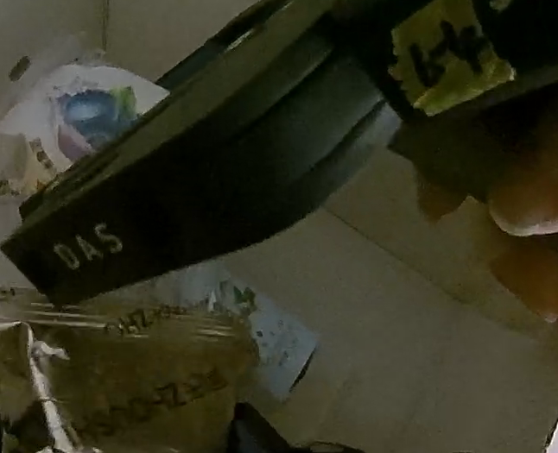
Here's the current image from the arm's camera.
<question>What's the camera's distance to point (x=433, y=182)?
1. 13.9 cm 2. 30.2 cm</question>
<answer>1</answer>
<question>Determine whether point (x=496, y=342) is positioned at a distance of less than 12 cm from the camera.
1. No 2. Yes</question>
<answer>1</answer>
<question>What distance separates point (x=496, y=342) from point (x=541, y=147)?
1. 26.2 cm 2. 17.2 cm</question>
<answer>2</answer>
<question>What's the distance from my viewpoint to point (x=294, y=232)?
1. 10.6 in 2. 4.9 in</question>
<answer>1</answer>
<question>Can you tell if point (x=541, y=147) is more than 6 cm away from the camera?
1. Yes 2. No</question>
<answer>1</answer>
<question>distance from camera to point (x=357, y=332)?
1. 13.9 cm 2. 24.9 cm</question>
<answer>2</answer>
